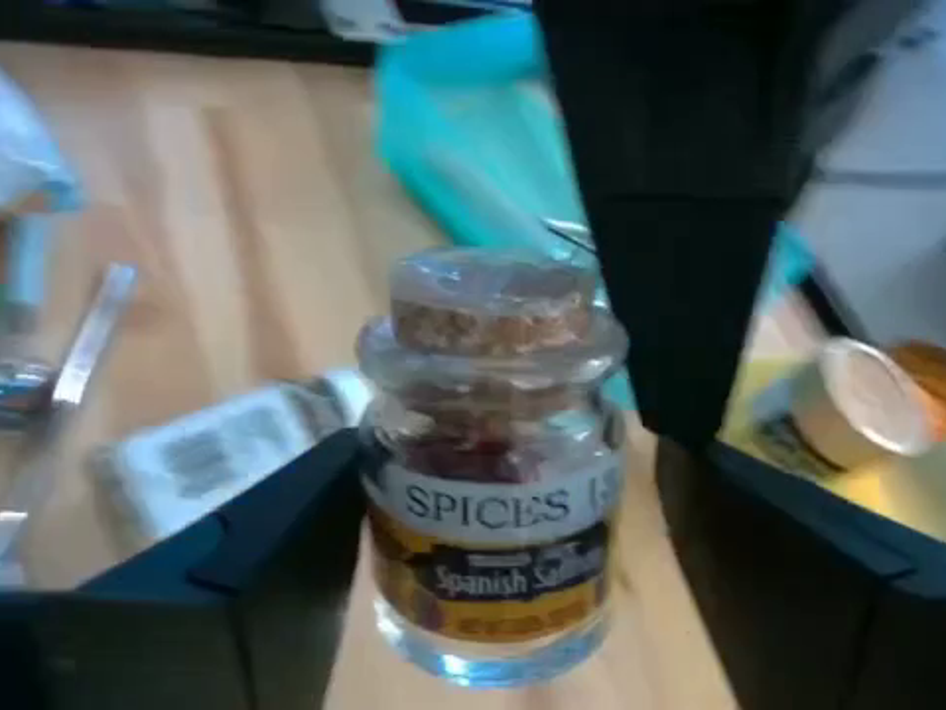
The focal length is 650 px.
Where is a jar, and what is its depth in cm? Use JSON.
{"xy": [493, 352], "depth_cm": 8.5}
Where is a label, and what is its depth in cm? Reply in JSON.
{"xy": [493, 549], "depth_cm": 8.4}
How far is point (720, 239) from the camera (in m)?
0.09
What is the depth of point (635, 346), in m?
0.10
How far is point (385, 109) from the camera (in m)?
0.44
